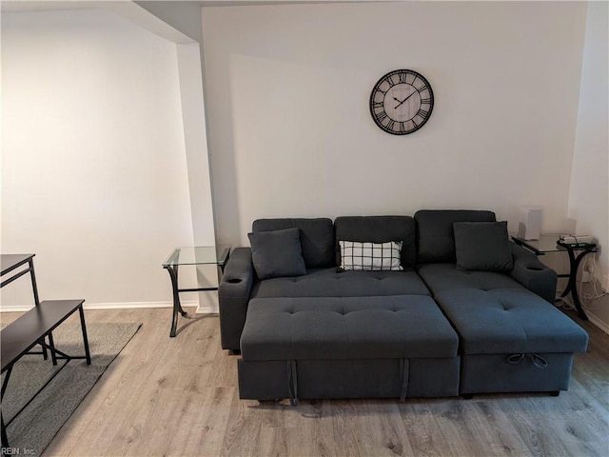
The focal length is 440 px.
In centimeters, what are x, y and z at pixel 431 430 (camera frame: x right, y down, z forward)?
(67, 106, 233)

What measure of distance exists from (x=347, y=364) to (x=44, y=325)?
1.78m

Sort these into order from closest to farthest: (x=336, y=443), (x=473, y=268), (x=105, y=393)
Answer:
(x=336, y=443) < (x=105, y=393) < (x=473, y=268)

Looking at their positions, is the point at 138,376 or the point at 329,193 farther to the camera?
the point at 329,193

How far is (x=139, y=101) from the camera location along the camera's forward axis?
3.55m

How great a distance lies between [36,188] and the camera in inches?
145

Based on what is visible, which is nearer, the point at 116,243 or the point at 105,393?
the point at 105,393

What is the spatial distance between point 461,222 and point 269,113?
69.0 inches

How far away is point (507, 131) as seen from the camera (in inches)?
142

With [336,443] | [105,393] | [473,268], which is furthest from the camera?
[473,268]

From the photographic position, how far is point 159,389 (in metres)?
2.74

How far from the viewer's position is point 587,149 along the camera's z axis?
3469 mm

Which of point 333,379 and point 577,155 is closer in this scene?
point 333,379

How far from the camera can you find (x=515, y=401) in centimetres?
254

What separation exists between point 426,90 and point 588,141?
1307 mm

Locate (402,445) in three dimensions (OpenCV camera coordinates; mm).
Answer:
(496, 1090, 2236)

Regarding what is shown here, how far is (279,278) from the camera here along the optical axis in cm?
328

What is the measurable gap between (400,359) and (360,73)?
222 cm

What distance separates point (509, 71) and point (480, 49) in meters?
0.30

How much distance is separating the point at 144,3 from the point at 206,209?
1.69 metres

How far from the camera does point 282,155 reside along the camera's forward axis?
367cm

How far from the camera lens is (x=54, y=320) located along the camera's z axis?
8.70 ft

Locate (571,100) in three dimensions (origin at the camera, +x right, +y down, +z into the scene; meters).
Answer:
(2.13, -1.02, 3.55)
